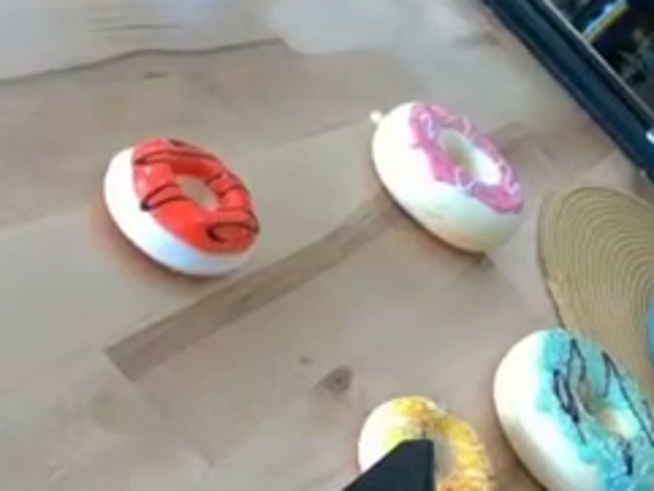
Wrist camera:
* **more distant of the donuts at [549, 473] / pixel [9, 307]:** donuts at [549, 473]
* **sensor-to-pixel [245, 297] distance (centimetres):** 31
* **pixel [294, 283] depth (centimetres):** 33
* **pixel [590, 465] observed depth (centimetres):** 32
* **pixel [449, 421] distance to camera (centimetres):** 30
* **camera range to pixel [210, 337] (centimetres):** 29
